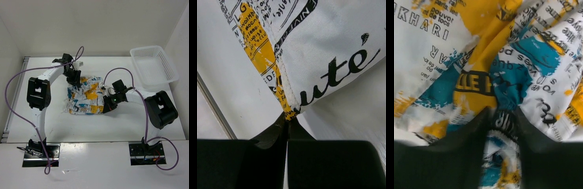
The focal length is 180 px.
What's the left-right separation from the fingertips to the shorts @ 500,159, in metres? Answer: About 0.001 metres left, I think.
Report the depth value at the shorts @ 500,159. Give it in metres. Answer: It's about 0.148 metres away.
